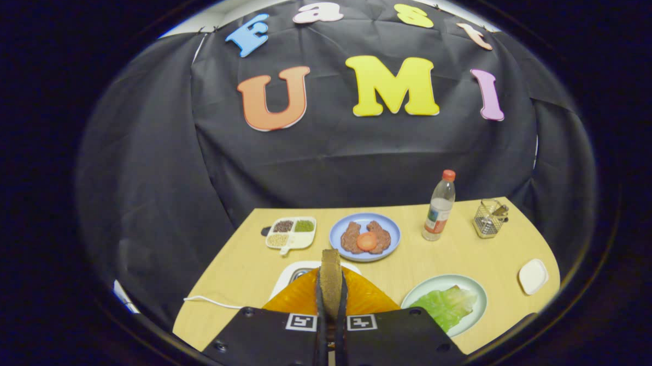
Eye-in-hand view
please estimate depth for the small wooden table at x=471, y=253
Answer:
32.7 cm or so.
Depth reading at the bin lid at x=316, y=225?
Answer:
This photo doesn't show any bin lid.
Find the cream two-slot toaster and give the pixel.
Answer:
I can't find the cream two-slot toaster in this picture.
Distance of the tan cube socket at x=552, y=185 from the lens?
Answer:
I can't spot any tan cube socket.
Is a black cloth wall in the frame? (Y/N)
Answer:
Y.
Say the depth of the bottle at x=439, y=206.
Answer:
38.4 cm, roughly.
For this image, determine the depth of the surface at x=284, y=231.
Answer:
Looks like 55.9 cm.
